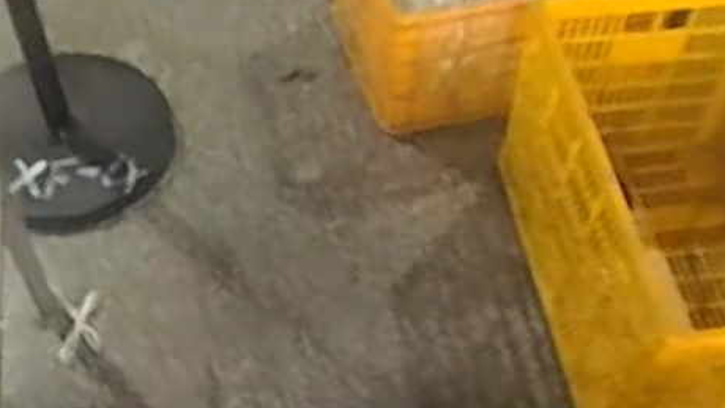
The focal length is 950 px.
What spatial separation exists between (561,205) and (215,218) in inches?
26.44

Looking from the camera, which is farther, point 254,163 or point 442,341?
point 254,163

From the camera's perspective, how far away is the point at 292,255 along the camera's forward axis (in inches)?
70.47

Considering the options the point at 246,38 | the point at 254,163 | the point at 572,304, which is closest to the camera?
the point at 572,304

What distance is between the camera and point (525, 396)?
1623mm

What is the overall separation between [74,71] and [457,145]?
2.525 ft

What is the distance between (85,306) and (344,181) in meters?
0.553

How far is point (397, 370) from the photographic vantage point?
5.284 feet

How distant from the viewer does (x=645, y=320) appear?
4.638 ft

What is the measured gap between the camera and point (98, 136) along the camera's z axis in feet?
6.117

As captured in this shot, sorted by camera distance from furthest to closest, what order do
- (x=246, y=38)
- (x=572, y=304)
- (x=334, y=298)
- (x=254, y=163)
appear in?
(x=246, y=38), (x=254, y=163), (x=334, y=298), (x=572, y=304)

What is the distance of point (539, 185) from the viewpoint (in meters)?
1.622

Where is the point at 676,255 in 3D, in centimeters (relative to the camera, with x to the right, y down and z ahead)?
(56.6, 9.4, 170.6)

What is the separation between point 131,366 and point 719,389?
951 mm

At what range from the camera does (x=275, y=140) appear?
1.955 m

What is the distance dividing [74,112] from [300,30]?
1.845 ft

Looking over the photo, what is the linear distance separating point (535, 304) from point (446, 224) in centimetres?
23.0

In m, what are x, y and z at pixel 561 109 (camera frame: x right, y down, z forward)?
(0.319, -0.150, 1.530)

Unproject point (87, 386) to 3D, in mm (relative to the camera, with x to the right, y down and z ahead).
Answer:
(-461, 307, 1588)

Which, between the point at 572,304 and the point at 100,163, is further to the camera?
the point at 100,163

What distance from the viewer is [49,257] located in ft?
5.678

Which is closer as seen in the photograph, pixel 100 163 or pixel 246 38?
pixel 100 163

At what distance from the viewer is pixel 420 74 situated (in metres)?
1.969
